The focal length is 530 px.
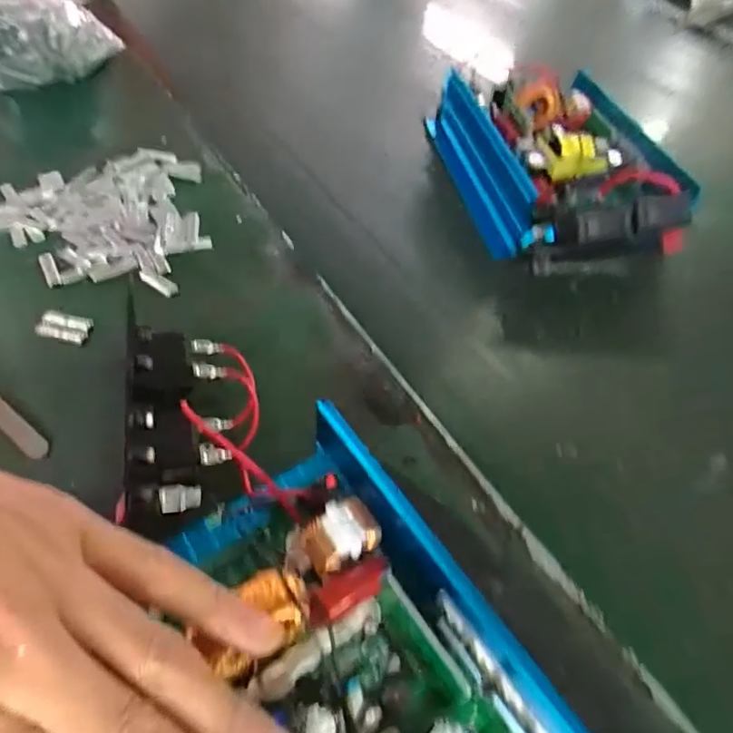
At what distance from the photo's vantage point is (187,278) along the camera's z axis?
13.91 inches

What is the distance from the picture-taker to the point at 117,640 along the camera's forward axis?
0.138 metres

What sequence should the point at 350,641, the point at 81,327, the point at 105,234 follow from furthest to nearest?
1. the point at 105,234
2. the point at 81,327
3. the point at 350,641

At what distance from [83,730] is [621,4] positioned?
3.372ft

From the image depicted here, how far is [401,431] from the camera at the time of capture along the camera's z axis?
0.934 ft

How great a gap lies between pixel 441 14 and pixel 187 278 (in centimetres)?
69.0

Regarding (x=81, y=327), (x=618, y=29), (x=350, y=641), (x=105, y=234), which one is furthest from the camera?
(x=618, y=29)

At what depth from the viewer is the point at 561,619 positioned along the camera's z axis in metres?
0.229

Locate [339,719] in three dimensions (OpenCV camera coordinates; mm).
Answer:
(-10, 126, 187)

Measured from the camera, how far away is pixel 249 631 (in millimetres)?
160

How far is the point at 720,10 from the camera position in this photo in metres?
0.698

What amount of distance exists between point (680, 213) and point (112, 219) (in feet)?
1.300

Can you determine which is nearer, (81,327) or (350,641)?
(350,641)

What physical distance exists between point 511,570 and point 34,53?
0.564m

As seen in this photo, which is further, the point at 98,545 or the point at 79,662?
the point at 98,545

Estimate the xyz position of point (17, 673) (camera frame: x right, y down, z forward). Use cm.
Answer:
(-8.0, 7.0, 12.1)

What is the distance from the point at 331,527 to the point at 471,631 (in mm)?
63

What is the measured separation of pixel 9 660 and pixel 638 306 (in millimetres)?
427

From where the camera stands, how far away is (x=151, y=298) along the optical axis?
339 millimetres

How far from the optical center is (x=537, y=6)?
2.633 feet

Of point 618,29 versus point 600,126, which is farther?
point 618,29

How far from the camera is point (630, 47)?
82.2 centimetres

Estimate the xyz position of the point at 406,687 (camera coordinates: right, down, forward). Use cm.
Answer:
(1.5, 11.9, 19.5)
